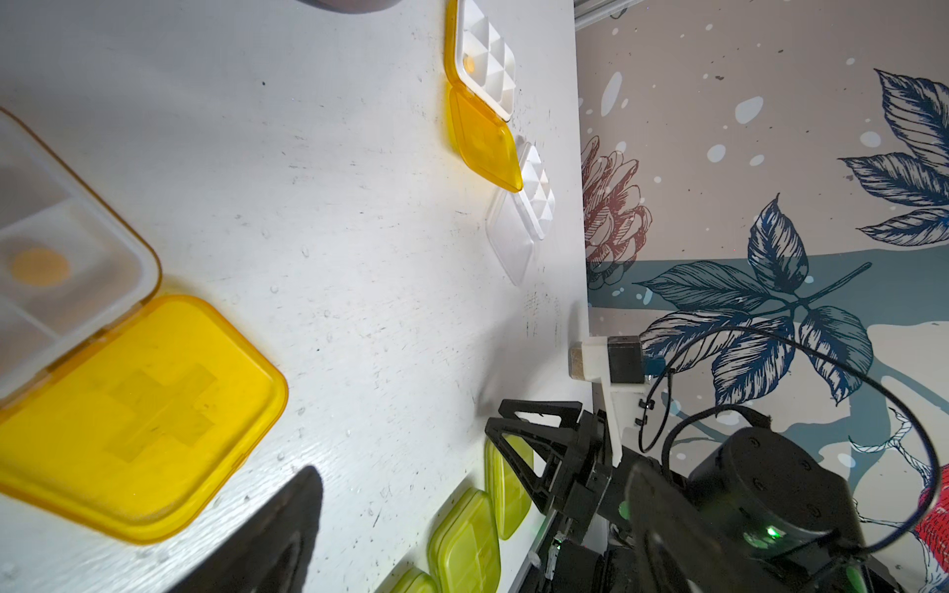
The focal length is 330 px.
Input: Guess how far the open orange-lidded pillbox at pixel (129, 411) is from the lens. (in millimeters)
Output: approx. 124 millimeters
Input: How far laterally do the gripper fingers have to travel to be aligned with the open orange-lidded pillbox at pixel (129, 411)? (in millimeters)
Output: left 128 millimeters
